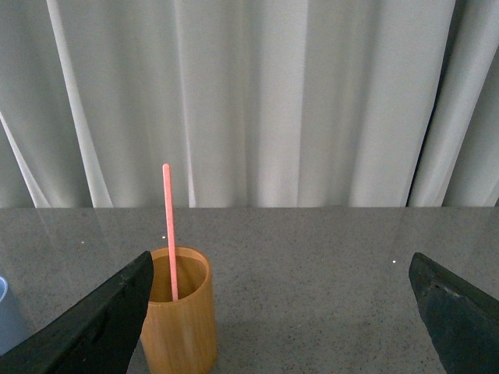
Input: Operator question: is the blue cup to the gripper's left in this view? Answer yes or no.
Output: yes
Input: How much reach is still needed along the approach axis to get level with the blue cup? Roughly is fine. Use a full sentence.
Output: To be level with the blue cup, the gripper must still advance 13 cm.
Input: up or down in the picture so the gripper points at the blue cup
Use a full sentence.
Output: In the wrist camera image, pointing straight at the blue cup requires the gripper to move down.
